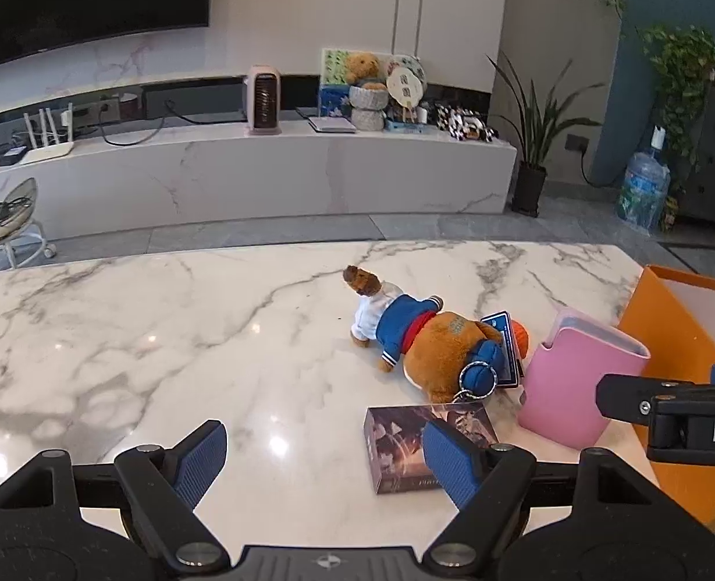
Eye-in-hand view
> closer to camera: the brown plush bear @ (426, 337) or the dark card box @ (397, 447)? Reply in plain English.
Going with the dark card box.
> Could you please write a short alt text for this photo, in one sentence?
A gripper reaches over a marble-patterned table holding a plush toy, a dark box, a pink holder and an orange box.
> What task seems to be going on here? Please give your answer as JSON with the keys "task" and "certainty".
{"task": "picking up or sorting items on a table with a gripper", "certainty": "low"}
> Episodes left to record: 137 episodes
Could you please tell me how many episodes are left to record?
137 episodes
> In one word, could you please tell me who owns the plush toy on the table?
Unknown
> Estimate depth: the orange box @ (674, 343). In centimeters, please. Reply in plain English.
I'd estimate 28.5 centimeters.
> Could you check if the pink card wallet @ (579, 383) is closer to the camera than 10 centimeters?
No
